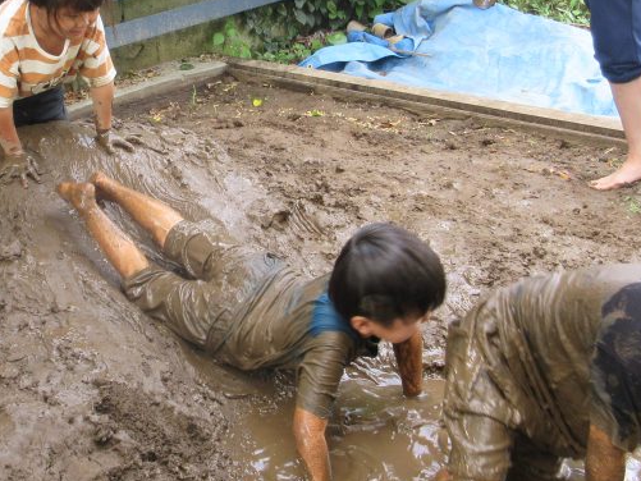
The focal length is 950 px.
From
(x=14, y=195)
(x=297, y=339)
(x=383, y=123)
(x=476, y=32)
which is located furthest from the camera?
(x=476, y=32)

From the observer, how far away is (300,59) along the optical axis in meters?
6.38

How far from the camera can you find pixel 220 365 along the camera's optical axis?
320cm

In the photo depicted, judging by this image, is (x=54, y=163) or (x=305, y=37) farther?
(x=305, y=37)

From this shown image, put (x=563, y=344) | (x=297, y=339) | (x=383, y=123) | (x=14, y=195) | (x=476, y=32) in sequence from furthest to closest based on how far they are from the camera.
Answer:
(x=476, y=32)
(x=383, y=123)
(x=14, y=195)
(x=297, y=339)
(x=563, y=344)

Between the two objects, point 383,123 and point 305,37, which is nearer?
point 383,123

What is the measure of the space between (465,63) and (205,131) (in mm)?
1838

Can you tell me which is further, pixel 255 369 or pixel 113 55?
pixel 113 55

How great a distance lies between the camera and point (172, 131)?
419 centimetres

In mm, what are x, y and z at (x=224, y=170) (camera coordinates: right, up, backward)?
(-408, 296, -4023)

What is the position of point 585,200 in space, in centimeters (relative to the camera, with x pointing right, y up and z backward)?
(113, 18, -431)

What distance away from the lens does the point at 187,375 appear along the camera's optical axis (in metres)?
3.12

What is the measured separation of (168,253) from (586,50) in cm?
341

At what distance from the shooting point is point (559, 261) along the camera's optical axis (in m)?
3.81

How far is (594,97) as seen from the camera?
5.48m

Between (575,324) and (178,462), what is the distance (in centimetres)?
117

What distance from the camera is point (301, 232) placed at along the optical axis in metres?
3.87

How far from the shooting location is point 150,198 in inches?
143

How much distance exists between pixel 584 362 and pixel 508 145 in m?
2.66

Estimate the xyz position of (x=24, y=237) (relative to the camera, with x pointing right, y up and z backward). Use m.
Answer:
(-1.10, 0.01, -3.46)

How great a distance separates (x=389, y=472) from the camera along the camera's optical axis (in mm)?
2804

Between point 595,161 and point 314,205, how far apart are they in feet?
4.77

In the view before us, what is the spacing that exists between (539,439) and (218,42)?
425 centimetres
